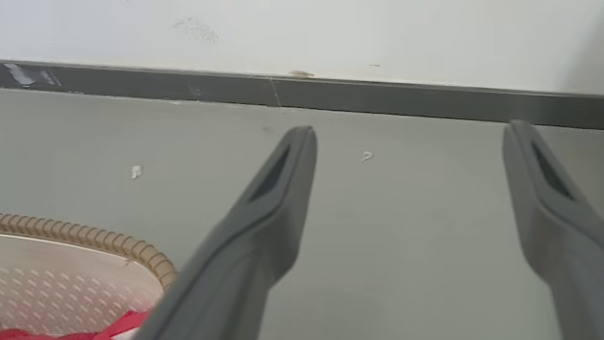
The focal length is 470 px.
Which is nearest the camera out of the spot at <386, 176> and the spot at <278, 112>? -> the spot at <386, 176>
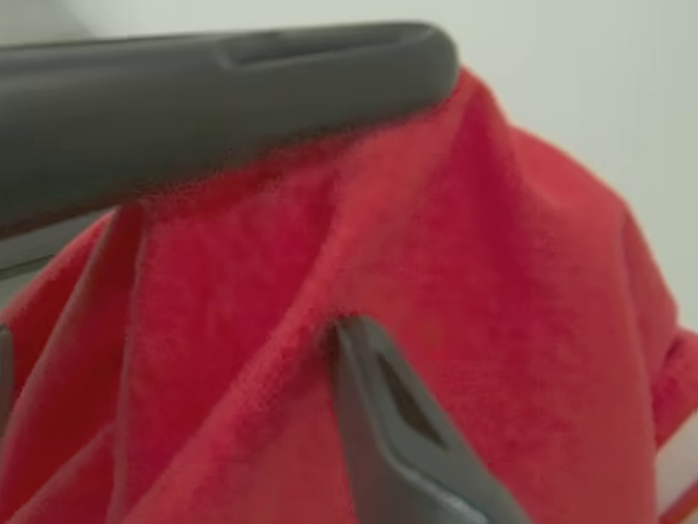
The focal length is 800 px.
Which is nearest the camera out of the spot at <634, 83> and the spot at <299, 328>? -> the spot at <299, 328>
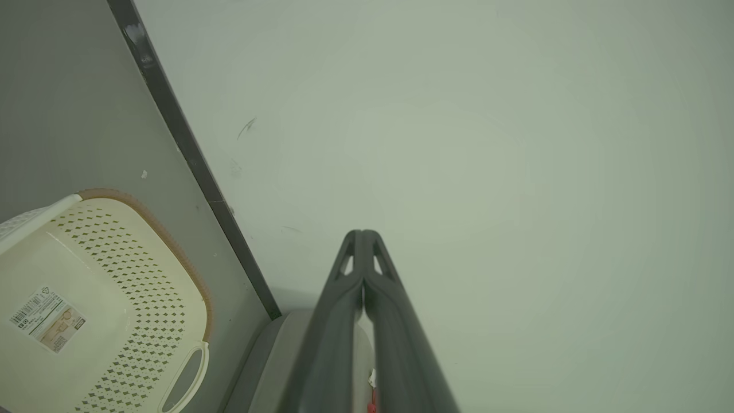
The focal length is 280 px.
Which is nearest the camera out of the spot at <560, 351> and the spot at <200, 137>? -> the spot at <200, 137>
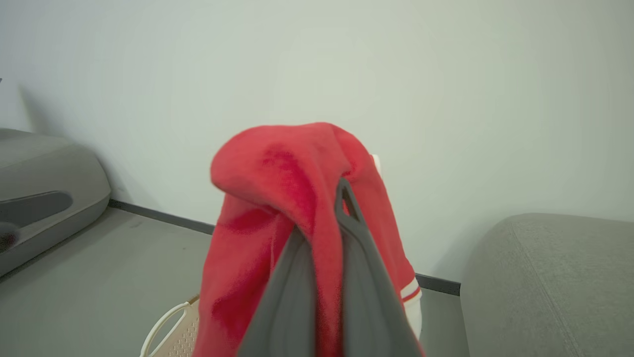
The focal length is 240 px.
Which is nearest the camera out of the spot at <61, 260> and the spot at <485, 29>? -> the spot at <485, 29>
